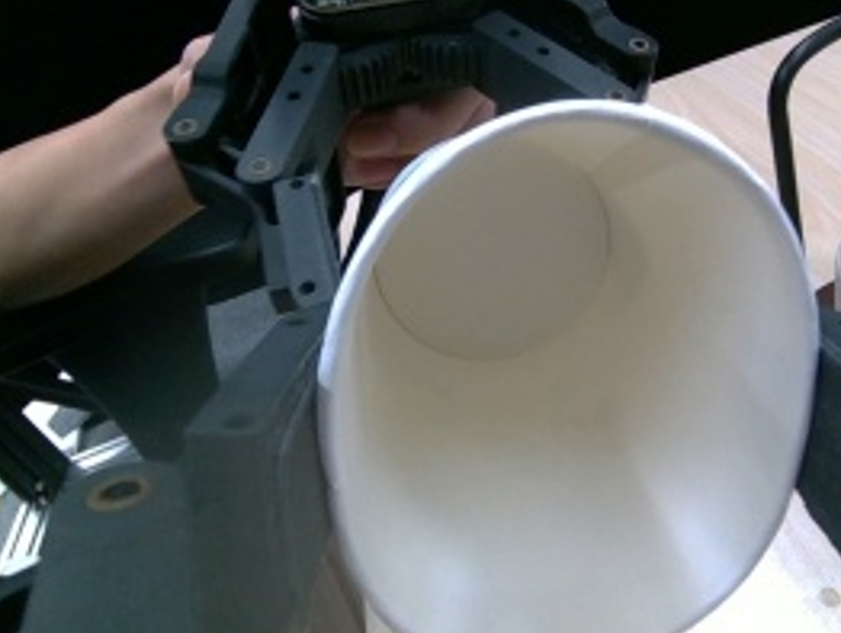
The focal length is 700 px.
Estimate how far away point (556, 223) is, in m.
0.141
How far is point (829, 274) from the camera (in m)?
0.330
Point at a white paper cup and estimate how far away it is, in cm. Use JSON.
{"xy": [569, 345], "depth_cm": 15.4}
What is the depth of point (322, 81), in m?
0.169
